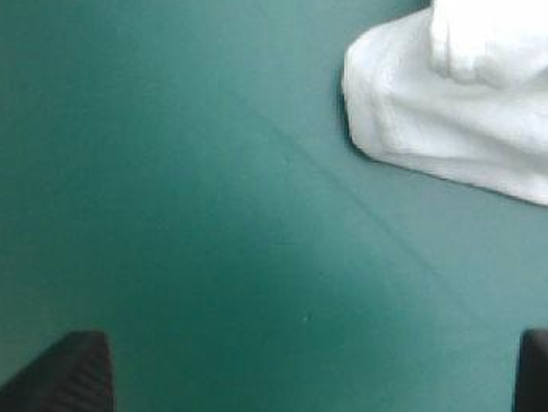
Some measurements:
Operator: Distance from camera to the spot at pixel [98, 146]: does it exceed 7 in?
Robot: Yes.
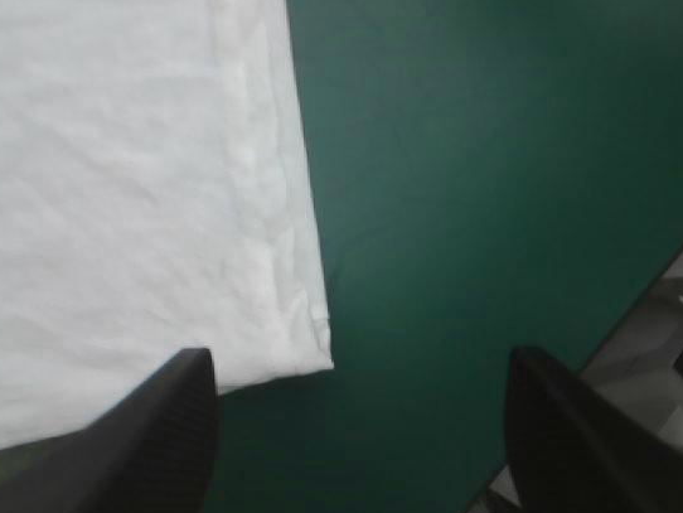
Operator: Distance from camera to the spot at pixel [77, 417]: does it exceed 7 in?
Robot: Yes.
